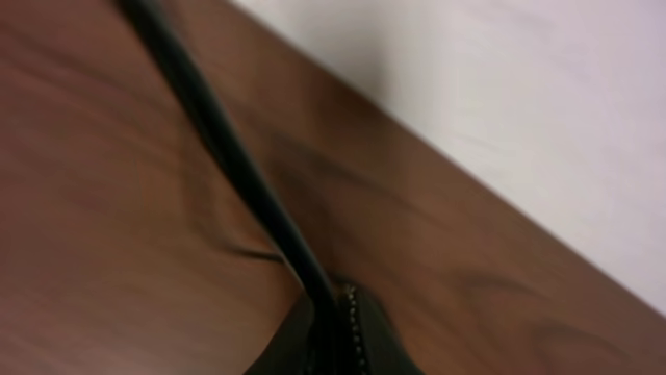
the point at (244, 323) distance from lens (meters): 0.24
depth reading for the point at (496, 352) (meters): 0.29
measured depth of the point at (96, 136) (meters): 0.24
